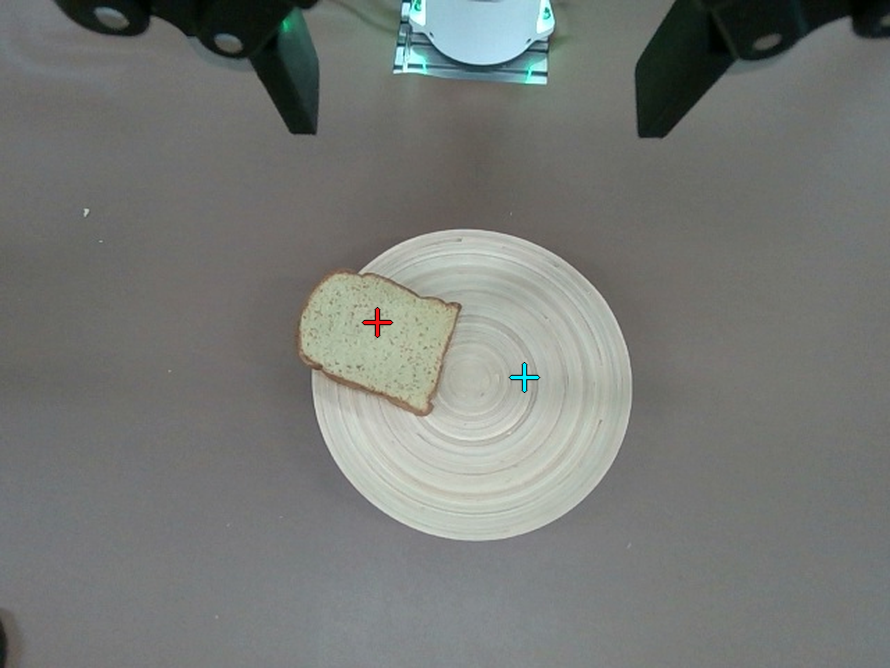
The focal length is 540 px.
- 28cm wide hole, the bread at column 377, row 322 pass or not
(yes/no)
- yes
